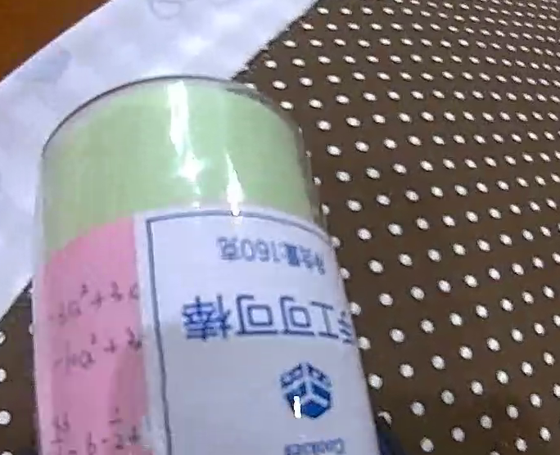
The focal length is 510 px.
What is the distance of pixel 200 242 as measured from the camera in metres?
0.081

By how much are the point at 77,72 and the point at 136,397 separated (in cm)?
15.4

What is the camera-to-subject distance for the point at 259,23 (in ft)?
0.706

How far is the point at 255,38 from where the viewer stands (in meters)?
0.209

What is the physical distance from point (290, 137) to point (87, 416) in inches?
2.81

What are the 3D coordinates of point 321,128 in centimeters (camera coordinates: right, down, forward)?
(1.6, -3.8, 19.1)

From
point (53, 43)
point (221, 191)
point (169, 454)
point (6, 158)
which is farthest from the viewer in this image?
point (53, 43)

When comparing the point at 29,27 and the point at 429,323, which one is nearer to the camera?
the point at 429,323

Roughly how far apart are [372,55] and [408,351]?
13.5cm

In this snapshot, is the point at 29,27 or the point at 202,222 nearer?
the point at 202,222

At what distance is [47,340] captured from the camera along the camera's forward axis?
82 mm

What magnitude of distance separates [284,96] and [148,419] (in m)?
0.150

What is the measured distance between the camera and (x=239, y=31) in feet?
0.687

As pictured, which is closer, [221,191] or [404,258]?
[221,191]

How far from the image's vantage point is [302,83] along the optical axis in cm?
20.0

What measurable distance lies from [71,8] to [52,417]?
7.75 inches

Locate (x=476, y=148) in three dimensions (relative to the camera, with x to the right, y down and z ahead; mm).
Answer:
(83, -35, 201)

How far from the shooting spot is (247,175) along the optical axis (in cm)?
9.2

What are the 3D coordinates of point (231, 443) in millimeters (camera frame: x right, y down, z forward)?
(-6, 30, 66)

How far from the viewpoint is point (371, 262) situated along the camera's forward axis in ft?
0.539

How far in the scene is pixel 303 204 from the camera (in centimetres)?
10.0

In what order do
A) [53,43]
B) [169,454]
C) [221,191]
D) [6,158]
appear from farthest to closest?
1. [53,43]
2. [6,158]
3. [221,191]
4. [169,454]

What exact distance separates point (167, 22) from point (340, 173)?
0.102 meters
